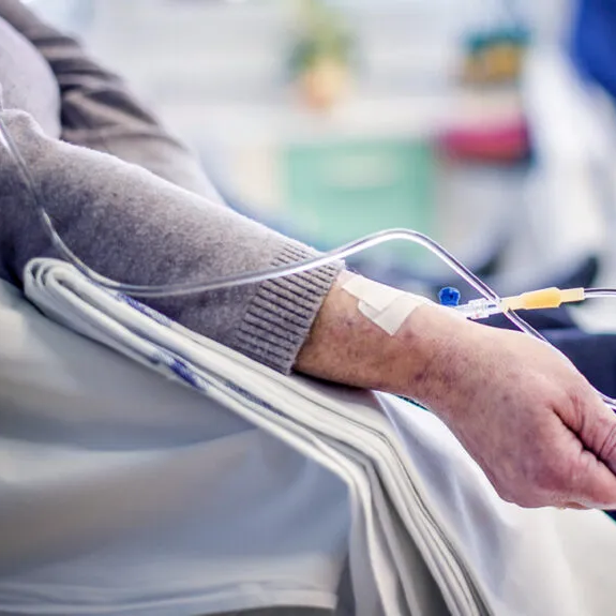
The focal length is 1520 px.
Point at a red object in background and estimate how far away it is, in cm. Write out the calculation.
Position in the image: (487, 143)
Endpoints: (438, 145), (529, 140)
Span in pixels = √((529 - 438)² + (145 - 140)²) = 91 px
Actual span ≈ 29.2 cm
Depth = focal length · actual span / span in pixels = 1520 · 29.2 / 91 = 487.7 cm
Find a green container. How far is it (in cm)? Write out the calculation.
Position in the image: (361, 191)
Endpoints: (286, 185), (434, 196)
Span in pixels = √((434 - 286)² + (196 - 185)²) = 148 px
Actual span ≈ 47.2 cm
Depth = focal length · actual span / span in pixels = 1520 · 47.2 / 148 = 484.8 cm
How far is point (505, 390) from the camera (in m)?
2.06
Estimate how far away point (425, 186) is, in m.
4.94
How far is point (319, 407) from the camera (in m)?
2.09
